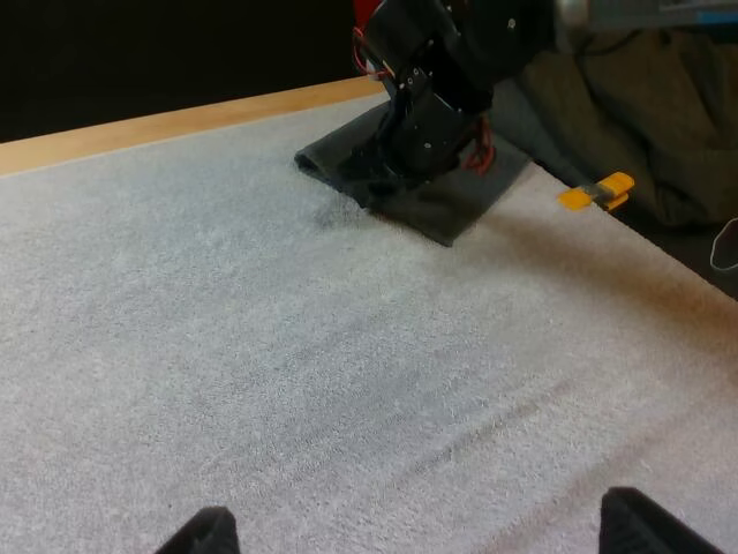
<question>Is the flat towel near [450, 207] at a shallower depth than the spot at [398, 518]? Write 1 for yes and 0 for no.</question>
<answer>0</answer>
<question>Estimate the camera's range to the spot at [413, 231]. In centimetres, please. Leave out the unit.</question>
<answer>61.3</answer>
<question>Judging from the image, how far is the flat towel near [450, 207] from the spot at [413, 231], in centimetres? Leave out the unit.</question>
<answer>5.1</answer>
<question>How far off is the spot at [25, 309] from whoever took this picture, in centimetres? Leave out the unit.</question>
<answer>47.7</answer>
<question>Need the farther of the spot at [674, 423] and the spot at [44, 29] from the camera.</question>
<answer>spot at [44, 29]</answer>
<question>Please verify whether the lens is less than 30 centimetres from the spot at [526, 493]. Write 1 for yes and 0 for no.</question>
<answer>0</answer>
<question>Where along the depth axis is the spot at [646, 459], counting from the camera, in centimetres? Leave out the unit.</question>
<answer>48.3</answer>
